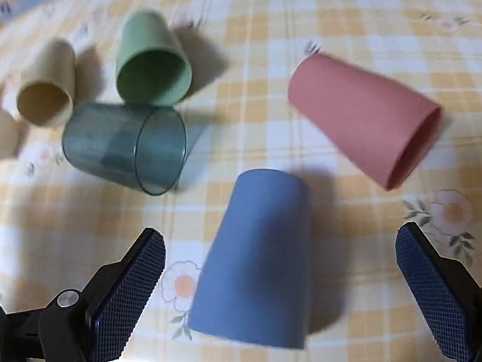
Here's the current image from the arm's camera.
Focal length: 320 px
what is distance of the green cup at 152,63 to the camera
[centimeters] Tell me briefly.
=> Approximately 31.5 cm.
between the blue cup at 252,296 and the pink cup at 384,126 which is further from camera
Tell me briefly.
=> The pink cup, by depth.
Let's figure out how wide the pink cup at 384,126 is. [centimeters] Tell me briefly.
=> Just about 5.9 cm.
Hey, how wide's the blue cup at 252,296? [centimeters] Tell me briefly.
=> Best guess: 5.6 cm.
